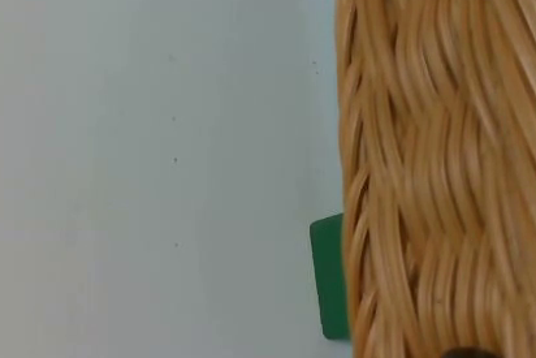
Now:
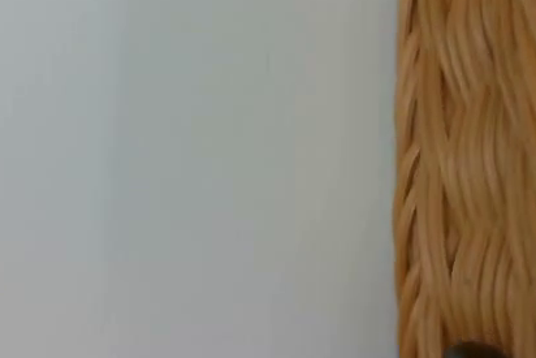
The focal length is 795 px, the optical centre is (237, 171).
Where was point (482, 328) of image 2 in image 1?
moved
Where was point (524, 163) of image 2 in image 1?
moved
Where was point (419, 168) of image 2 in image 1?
moved
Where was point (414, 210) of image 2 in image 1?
moved
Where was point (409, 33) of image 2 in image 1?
moved
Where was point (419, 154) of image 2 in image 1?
moved
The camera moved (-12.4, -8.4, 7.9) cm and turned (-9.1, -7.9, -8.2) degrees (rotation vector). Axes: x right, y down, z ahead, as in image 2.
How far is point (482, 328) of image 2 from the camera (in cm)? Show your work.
Same point in image 1: it moved, so can't triangulate
Depth by eye ≈ 11.8 cm
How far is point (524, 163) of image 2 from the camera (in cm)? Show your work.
Same point in image 1: it moved, so can't triangulate
Depth by eye ≈ 11.3 cm
